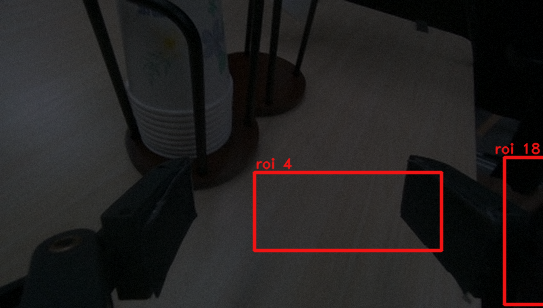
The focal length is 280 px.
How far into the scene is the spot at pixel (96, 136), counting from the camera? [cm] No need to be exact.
23
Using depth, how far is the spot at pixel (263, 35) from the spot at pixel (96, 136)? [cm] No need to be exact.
26
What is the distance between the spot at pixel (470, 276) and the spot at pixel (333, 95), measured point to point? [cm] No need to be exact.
26
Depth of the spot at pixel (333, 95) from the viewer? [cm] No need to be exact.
31
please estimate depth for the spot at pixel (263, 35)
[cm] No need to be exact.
39
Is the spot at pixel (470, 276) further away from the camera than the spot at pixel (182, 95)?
no
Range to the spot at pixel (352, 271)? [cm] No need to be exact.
18
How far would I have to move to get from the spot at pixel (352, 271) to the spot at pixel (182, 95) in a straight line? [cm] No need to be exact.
15
